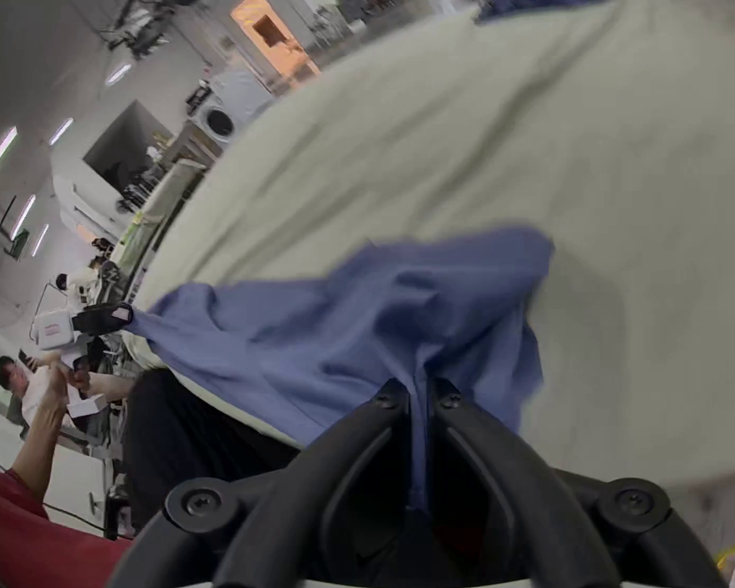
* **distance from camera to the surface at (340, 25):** 4534mm.
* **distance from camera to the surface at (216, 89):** 2149mm.
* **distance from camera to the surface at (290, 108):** 844mm.
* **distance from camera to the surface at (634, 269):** 133mm.
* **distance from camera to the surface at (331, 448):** 72mm.
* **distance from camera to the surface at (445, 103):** 336mm.
